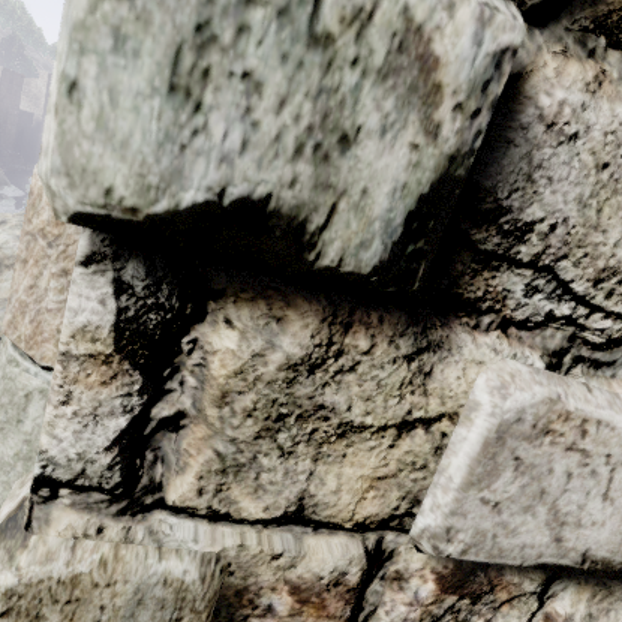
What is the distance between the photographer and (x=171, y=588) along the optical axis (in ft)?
3.59

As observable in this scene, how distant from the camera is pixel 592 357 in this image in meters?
1.18

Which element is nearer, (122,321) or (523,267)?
(122,321)

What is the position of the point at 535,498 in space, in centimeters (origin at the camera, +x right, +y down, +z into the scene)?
(57, 48, 120)

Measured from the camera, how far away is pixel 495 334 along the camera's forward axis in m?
1.10

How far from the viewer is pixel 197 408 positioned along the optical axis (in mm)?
1010

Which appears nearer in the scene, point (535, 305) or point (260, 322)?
point (260, 322)

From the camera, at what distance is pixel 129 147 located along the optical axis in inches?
29.2

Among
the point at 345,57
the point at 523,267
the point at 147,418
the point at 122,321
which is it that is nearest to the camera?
the point at 345,57

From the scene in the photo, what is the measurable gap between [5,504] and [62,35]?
1.00m

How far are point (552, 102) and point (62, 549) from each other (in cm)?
138

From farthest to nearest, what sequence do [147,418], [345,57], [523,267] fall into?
[523,267], [147,418], [345,57]

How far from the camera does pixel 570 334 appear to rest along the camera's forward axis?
45.2 inches

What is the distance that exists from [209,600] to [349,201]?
97cm

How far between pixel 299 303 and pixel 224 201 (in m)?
0.27

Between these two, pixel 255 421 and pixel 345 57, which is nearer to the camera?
pixel 345 57

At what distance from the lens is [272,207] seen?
826 mm

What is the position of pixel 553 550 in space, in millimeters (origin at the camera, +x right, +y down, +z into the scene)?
(655, 647, 1281)

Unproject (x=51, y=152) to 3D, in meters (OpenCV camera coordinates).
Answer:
(-0.39, -0.24, 0.73)

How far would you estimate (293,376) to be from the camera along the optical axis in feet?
3.39

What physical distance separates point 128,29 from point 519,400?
104 centimetres

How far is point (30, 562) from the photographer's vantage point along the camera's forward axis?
999mm

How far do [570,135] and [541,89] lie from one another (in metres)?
0.12
